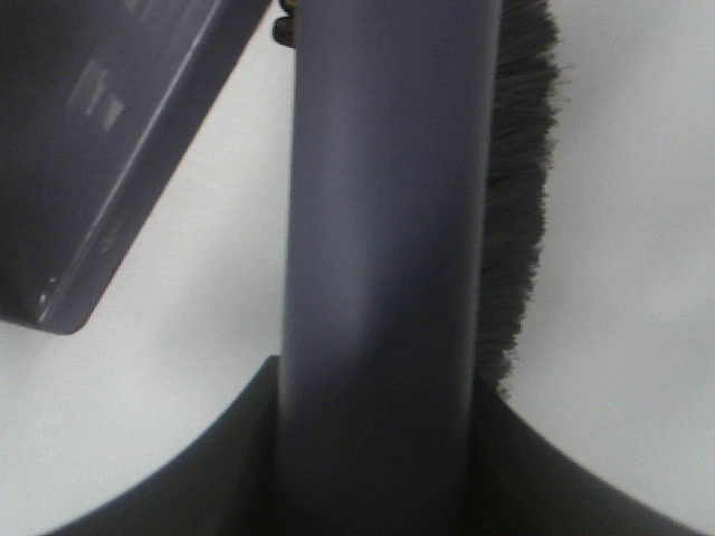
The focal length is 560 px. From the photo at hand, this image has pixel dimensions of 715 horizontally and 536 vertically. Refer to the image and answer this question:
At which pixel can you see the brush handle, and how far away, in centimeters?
(387, 223), 9.2 centimeters

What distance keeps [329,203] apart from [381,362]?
0.028 m

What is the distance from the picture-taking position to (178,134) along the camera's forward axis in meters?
0.147

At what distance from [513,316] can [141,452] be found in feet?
0.389

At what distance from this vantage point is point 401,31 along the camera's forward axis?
0.092 m

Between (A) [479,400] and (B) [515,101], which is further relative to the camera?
(B) [515,101]

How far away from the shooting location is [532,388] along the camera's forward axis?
17.0cm

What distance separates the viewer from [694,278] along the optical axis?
0.540 feet

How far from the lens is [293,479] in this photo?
0.278ft

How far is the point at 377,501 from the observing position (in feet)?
0.296

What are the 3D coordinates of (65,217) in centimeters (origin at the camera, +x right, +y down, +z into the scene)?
(-7.8, -0.8, 15.1)

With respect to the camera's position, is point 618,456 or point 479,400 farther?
point 618,456

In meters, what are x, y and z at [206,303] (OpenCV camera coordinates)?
(-0.043, 0.016, 0.159)

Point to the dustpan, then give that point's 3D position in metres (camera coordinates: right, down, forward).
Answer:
(112, 146), at (-0.064, -0.026, 0.147)

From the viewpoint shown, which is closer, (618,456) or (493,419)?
(493,419)

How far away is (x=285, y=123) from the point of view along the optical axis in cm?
14.8

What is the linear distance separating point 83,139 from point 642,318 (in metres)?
0.164

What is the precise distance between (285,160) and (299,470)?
8.6 cm

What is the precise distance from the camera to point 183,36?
0.462 ft
